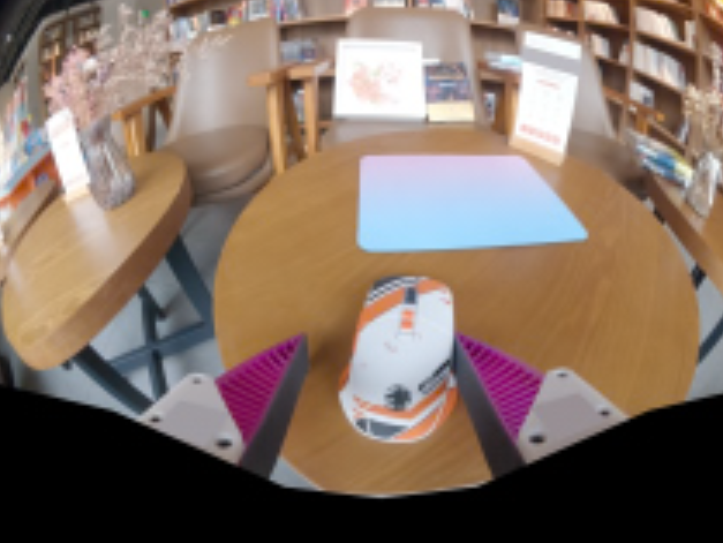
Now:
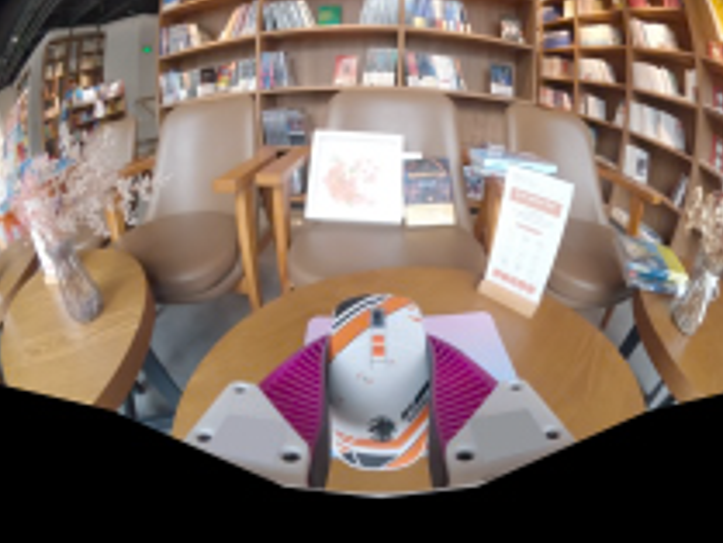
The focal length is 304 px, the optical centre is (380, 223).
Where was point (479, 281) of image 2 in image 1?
[508, 140]
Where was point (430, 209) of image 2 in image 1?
[451, 106]
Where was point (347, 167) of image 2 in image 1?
[371, 71]
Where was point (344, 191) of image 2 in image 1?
[368, 92]
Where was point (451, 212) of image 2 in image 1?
[471, 109]
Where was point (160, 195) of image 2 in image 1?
[182, 118]
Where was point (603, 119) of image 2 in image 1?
[608, 57]
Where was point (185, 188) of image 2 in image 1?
[208, 106]
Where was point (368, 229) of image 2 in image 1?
[394, 123]
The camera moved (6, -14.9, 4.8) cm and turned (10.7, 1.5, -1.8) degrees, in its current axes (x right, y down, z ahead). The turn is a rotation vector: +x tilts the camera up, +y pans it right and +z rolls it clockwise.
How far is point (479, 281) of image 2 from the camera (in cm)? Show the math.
In image 1: (508, 140)
Lens distortion: too large to triangulate
Depth ≈ 49.6 cm
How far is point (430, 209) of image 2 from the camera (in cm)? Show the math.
In image 1: (451, 106)
Lens distortion: too large to triangulate
Depth ≈ 91.2 cm
